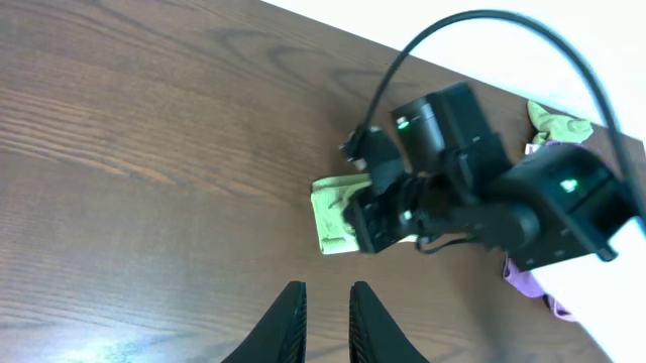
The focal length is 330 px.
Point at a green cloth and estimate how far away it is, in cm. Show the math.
Pixel: (559, 127)
Edges: (532, 123), (587, 120)
Apparent size = sqrt((587 - 532)**2 + (123 - 120)**2) = 55 px
Actual size ~ 11.8 cm
Distance = focal length * actual size / apparent size = 330 * 11.8 / 55 = 70.8 cm
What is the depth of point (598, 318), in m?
0.208
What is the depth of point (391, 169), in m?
0.353
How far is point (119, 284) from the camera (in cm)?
39.2
